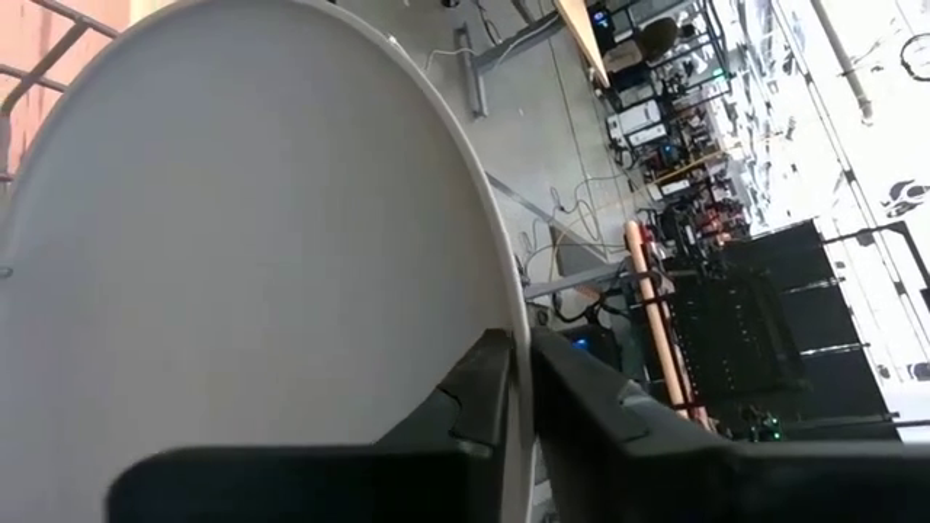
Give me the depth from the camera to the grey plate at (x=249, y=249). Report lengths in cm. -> 15
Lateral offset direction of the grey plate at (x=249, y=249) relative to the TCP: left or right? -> left
